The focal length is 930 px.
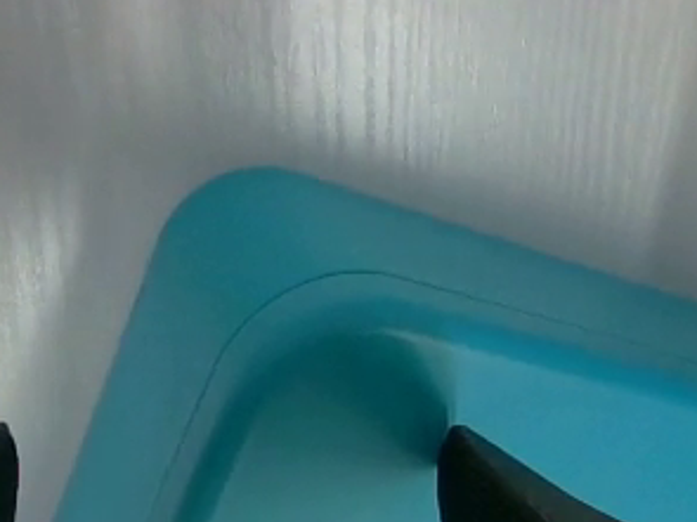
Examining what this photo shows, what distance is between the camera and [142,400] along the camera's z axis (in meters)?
0.165

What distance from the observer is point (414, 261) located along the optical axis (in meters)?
0.166

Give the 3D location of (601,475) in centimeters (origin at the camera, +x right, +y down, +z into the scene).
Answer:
(4.3, 3.7, 16.0)

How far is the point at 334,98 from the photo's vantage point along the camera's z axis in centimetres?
19.0

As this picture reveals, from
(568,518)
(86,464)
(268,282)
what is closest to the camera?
(568,518)

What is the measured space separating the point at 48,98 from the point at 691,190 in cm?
15.1

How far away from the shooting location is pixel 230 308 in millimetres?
142

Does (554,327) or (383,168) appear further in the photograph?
(383,168)

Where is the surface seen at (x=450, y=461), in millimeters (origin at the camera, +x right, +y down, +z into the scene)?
(15, 30, 138)

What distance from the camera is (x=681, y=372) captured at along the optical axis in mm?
168

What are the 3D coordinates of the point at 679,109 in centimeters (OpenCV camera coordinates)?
(7.4, -3.4, 22.2)

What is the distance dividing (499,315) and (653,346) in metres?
0.043

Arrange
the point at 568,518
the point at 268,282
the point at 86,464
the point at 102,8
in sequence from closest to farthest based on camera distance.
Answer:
the point at 568,518 → the point at 268,282 → the point at 102,8 → the point at 86,464

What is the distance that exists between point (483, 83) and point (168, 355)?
0.090 meters

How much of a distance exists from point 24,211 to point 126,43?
0.123 feet

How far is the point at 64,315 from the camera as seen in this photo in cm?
18.7

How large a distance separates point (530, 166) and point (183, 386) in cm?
10.3

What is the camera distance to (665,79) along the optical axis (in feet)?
0.712

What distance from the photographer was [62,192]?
0.176m

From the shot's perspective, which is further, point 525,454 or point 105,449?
point 105,449

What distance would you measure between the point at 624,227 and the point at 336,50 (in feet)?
0.288

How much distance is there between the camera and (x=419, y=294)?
0.477 feet

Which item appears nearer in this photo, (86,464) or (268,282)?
(268,282)
